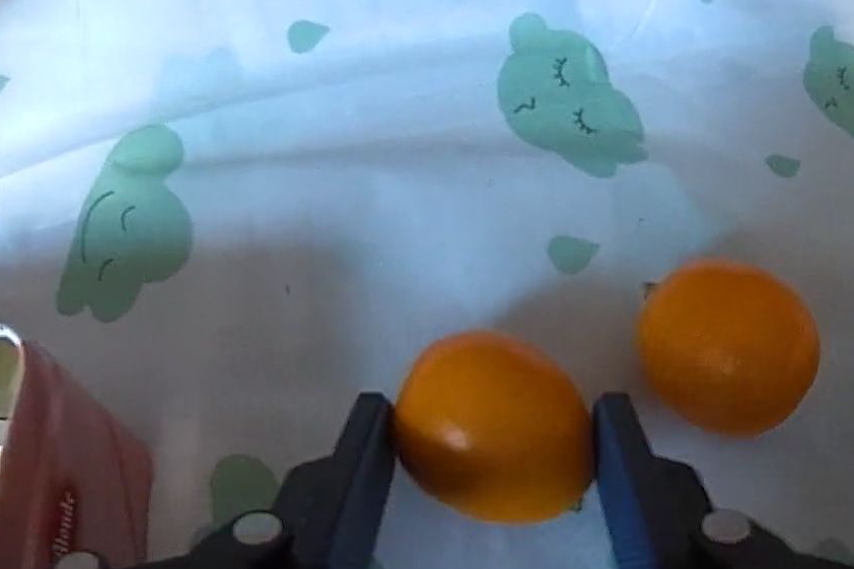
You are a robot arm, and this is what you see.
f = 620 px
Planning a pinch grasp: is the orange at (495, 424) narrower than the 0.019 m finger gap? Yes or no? No
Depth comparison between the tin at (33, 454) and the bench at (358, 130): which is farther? bench
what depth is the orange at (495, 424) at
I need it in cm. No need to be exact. 10
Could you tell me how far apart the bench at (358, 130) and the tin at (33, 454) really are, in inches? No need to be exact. 5
